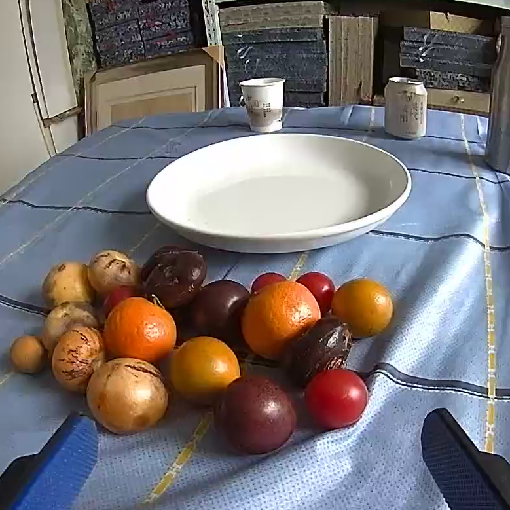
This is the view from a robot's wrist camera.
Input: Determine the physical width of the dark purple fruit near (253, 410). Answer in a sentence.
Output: It measures about 3.8 cm.
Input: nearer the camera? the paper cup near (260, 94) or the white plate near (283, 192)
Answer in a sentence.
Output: The white plate is closer.
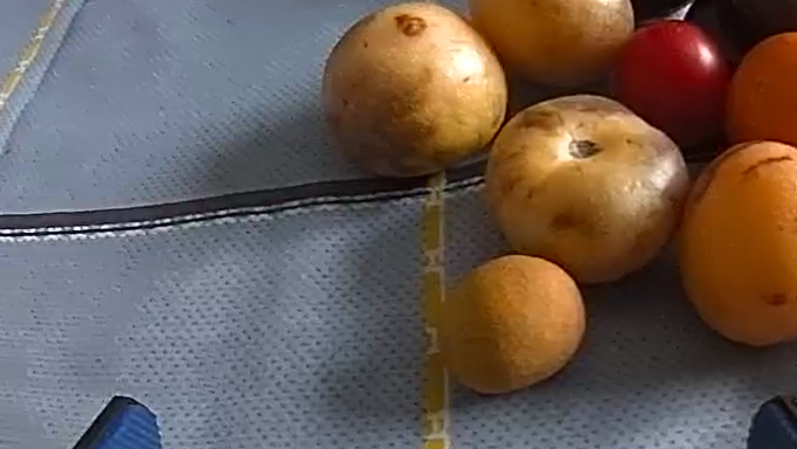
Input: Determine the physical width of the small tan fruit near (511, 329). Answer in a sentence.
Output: It measures about 2.8 cm.
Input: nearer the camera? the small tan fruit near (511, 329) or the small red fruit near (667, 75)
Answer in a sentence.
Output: The small tan fruit is closer.
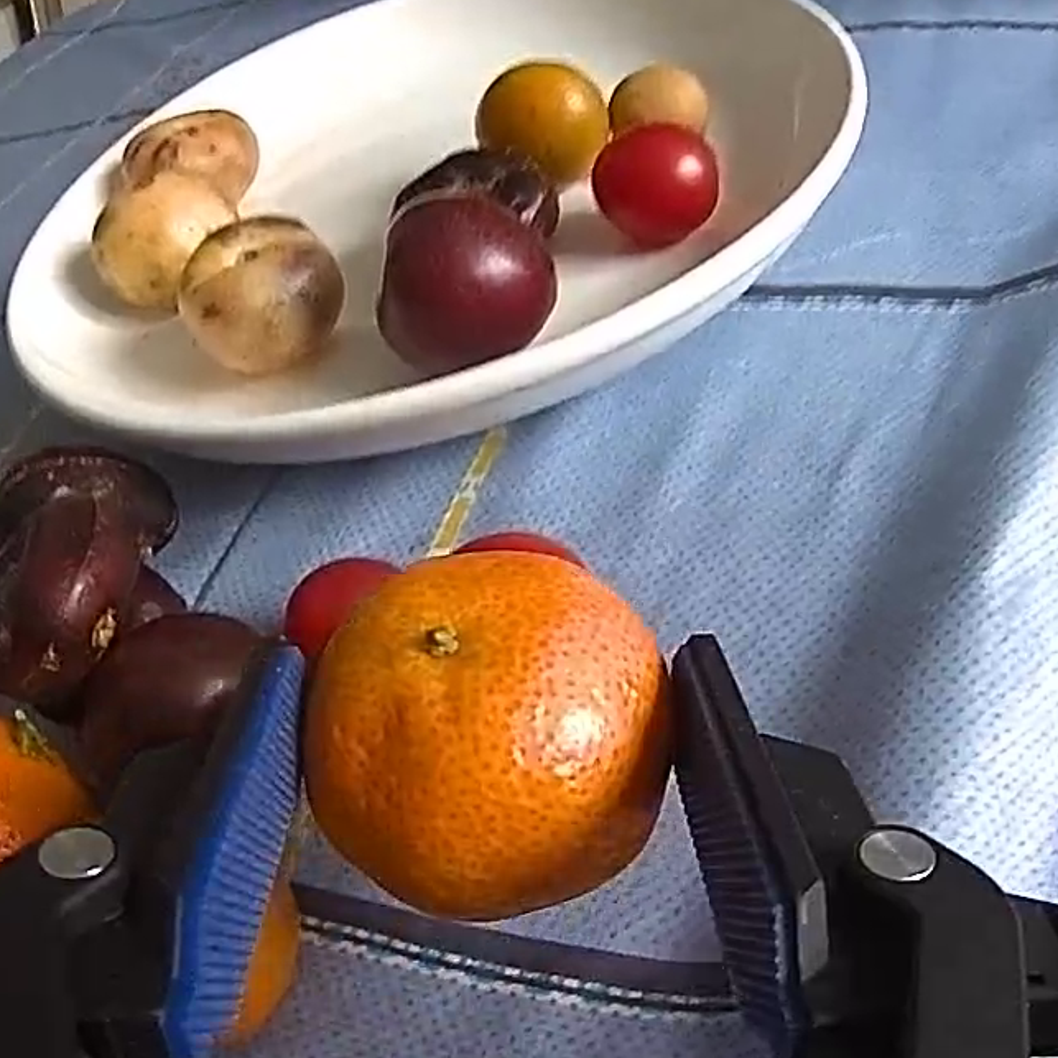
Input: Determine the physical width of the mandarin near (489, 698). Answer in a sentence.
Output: It measures about 4.1 cm.
